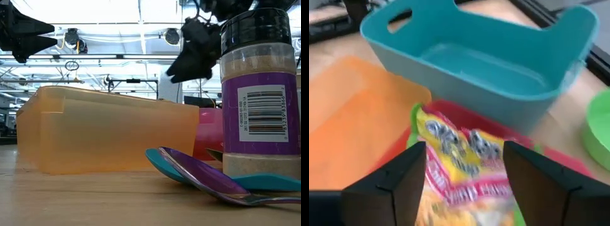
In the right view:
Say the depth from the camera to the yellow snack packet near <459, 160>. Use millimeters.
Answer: Depth: 175 mm.
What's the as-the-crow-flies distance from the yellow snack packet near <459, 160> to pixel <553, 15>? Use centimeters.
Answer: About 40.6 cm.
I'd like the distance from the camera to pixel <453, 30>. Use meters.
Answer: Approximately 0.384 m.
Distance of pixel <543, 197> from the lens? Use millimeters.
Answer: The camera is 72 mm from pixel <543, 197>.
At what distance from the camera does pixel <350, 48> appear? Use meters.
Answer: Pixel <350, 48> sits about 0.436 m away.
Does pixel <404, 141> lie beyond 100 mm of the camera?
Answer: yes
